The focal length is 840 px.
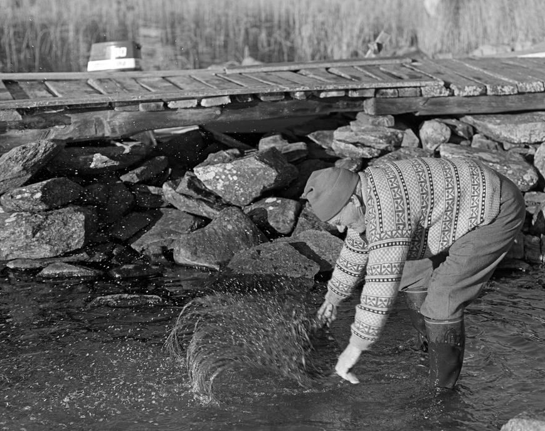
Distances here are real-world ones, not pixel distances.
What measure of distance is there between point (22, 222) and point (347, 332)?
3.19m

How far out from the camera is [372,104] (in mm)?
8403

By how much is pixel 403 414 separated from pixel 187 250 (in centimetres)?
308

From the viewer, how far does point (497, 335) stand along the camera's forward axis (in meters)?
6.12

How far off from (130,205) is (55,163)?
0.81 metres

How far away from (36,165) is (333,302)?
3.68 metres

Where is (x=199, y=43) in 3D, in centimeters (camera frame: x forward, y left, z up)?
(1634, 141, 333)

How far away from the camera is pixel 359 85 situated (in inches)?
325

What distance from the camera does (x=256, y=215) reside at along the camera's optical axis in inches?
314

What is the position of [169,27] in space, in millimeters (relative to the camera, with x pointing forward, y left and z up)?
(17514, 2148, 3898)

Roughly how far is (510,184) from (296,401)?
1830mm

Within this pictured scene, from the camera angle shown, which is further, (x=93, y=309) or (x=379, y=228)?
(x=93, y=309)

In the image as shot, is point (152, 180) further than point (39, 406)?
Yes

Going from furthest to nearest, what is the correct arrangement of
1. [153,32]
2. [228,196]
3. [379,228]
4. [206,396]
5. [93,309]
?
[153,32] → [228,196] → [93,309] → [206,396] → [379,228]

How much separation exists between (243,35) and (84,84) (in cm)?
862

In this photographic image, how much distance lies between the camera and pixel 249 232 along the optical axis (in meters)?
7.66

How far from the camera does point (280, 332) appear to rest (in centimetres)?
578

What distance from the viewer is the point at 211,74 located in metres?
8.75

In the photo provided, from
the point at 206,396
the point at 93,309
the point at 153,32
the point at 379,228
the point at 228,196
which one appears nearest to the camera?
the point at 379,228

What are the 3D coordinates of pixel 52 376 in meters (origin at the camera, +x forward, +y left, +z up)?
(5.44, 1.43, -1.05)

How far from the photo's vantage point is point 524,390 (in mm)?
5302

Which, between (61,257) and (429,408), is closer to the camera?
(429,408)

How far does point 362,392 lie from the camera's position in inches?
209
